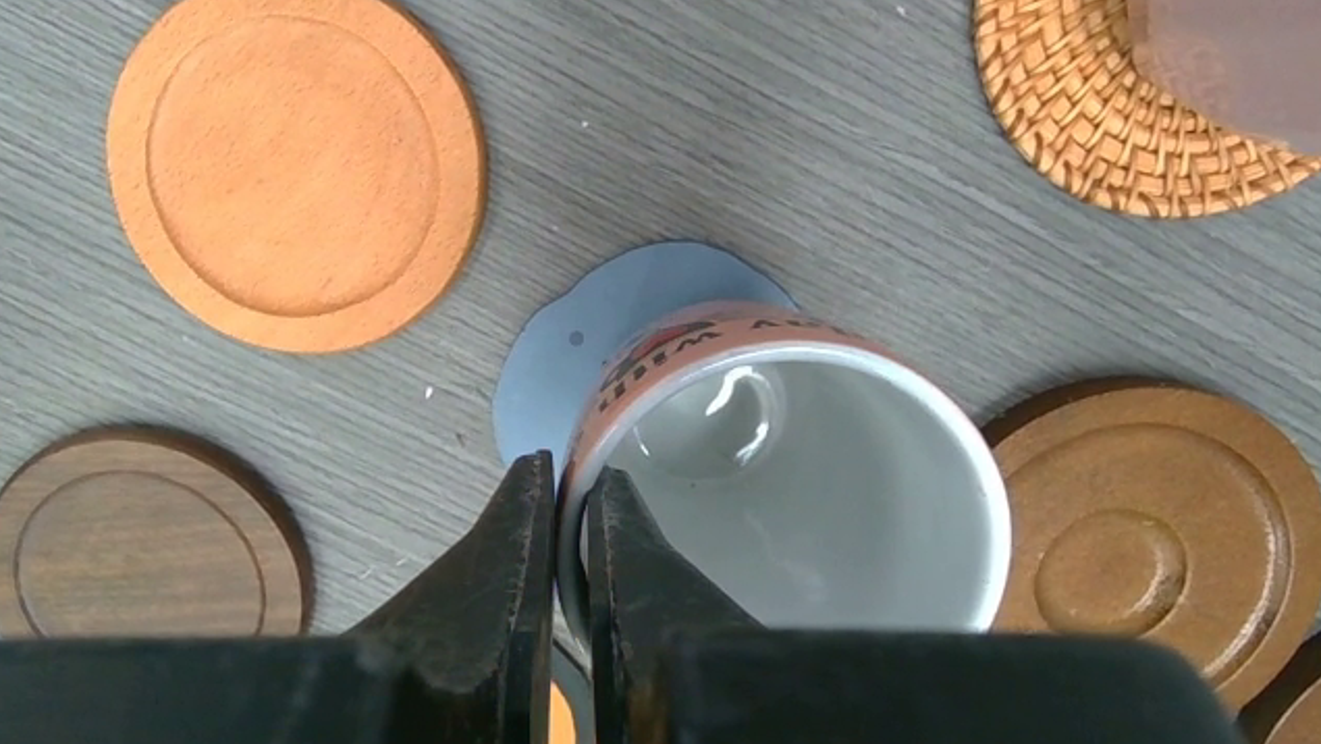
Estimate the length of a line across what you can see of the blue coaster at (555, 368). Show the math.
Physical span ≈ 7.5 cm
Edge pixels: (494, 423), (739, 258)
Apparent span = √((739 − 494)² + (423 − 258)²) = 295 px
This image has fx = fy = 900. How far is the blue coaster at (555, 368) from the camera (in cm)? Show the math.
Depth = focal length × physical span / apparent span = 900 × 7.5 / 295 = 22.9 cm
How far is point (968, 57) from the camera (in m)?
0.212
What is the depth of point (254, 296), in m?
0.222
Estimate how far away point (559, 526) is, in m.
0.123
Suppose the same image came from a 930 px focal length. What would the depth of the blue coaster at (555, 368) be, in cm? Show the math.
Depth = focal length × physical span / apparent span = 930 × 7.5 / 295 = 23.6 cm
